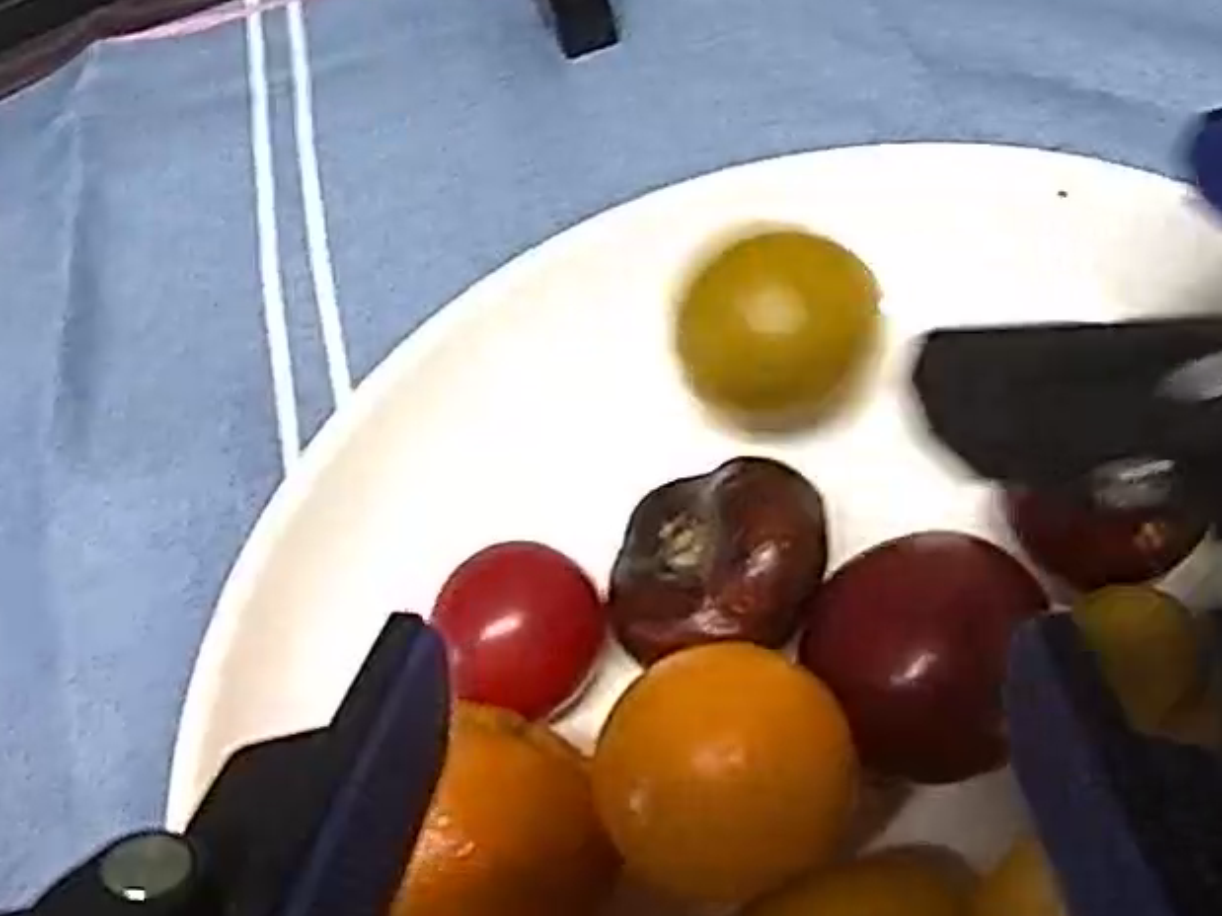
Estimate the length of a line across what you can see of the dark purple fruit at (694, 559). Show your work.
Actual size ≈ 3.6 cm
Edges: (613, 570), (826, 543)
Size in pixels = √((826 − 613)² + (570 − 543)²) = 215 px
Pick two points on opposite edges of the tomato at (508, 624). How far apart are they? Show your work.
Actual size ≈ 2.8 cm
Edges: (436, 594), (594, 661)
Size in pixels = √((594 − 436)² + (661 − 594)²) = 172 px
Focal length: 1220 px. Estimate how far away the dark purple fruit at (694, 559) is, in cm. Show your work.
Depth = focal length × actual size ÷ size in pixels = 1220 × 3.6 ÷ 215 = 20.4 cm
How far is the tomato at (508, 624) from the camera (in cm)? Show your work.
Depth = focal length × actual size ÷ size in pixels = 1220 × 2.8 ÷ 172 = 19.9 cm
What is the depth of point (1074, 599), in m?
0.194
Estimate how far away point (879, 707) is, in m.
0.172
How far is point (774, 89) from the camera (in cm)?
31.1
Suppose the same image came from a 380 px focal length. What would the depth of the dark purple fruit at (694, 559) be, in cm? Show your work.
Depth = focal length × actual size ÷ size in pixels = 380 × 3.6 ÷ 215 = 6.4 cm
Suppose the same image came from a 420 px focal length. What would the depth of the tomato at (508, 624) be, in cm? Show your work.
Depth = focal length × actual size ÷ size in pixels = 420 × 2.8 ÷ 172 = 6.8 cm
